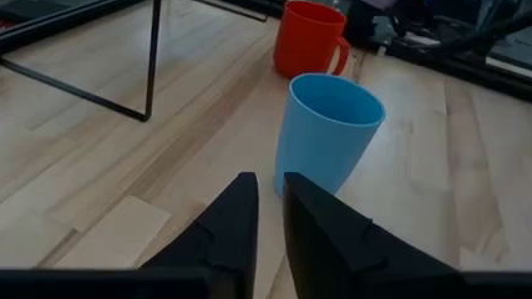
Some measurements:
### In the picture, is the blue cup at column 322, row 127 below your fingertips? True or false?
False.

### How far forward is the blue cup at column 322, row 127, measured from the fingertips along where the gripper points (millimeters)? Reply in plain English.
The forward distance from the fingertips along the gripper's axis to the blue cup at column 322, row 127 is 178 millimeters.

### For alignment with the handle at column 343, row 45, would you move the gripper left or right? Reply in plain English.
With the gripper as reference, the handle at column 343, row 45 sits to the right.

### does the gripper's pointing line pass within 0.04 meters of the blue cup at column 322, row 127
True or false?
false

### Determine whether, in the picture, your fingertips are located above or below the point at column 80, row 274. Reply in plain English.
The fingertips appear above the point at column 80, row 274 in the picture.

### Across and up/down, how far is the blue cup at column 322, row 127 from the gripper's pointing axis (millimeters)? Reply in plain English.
To center the blue cup at column 322, row 127 on the tool axis, the gripper moves 50 millimeters to the right and 46 millimeters down.

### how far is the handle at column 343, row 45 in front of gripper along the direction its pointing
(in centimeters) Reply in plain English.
Along the gripper's pointing direction, the handle at column 343, row 45 lies ahead of the fingertips by 40.8 centimeters.

